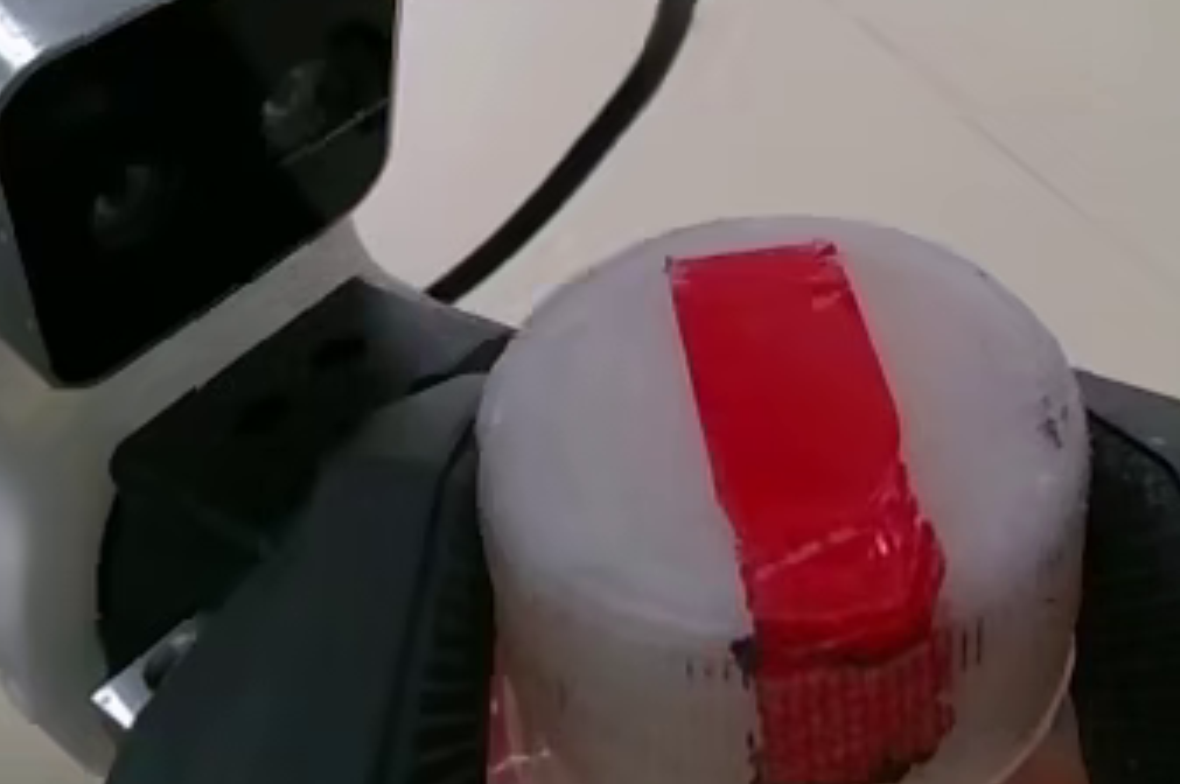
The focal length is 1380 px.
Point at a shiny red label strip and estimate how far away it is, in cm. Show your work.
Location: (842, 565)
Edges: (733, 530), (916, 500)
Size in pixels = √((916 − 733)² + (530 − 500)²) = 185 px
Real size ≈ 1.1 cm
Distance from the camera = focal length × real size / size in pixels = 1380 × 1.1 / 185 = 8.2 cm
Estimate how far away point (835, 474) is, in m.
0.079
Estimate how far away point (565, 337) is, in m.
0.091
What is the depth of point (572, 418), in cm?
8.5
